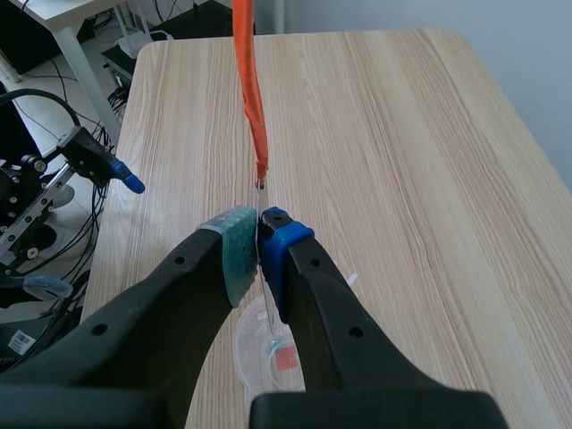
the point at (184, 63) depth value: 0.61 m
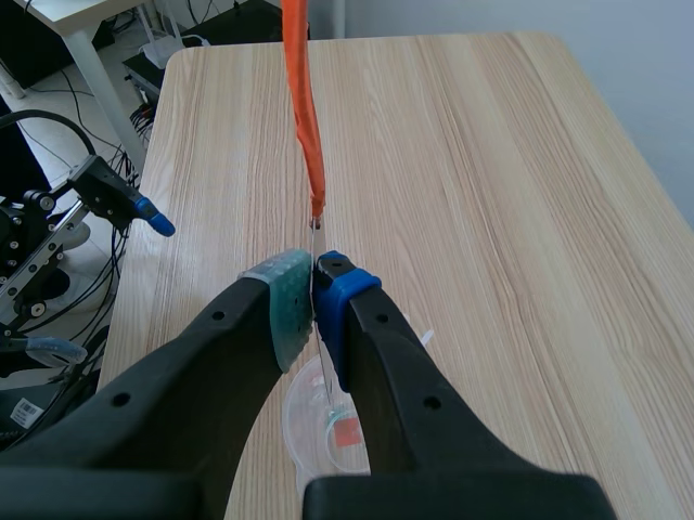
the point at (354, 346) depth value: 0.10 m
